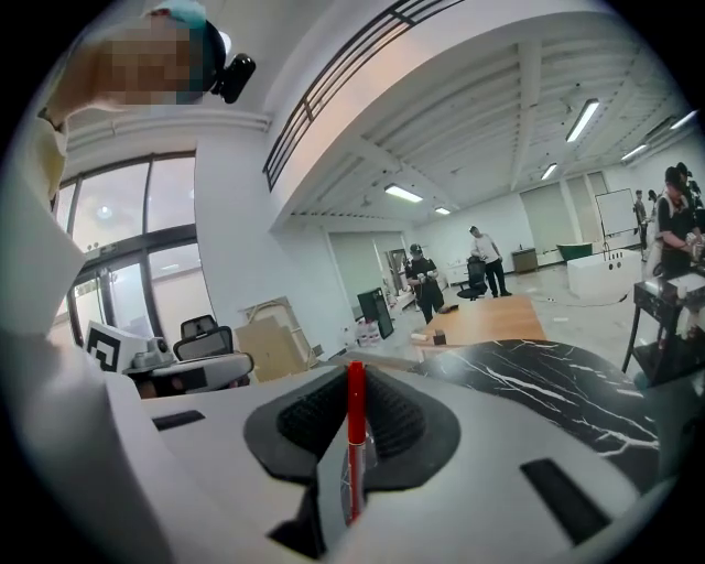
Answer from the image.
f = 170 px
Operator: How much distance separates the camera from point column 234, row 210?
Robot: Approximately 2465 mm.
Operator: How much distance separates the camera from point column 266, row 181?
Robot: Approximately 2896 mm.
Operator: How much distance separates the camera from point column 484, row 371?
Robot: Approximately 481 mm.
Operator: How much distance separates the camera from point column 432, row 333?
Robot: Approximately 1427 mm.
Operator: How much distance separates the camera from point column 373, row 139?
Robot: Approximately 1686 mm.
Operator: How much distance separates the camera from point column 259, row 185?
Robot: Approximately 2798 mm.
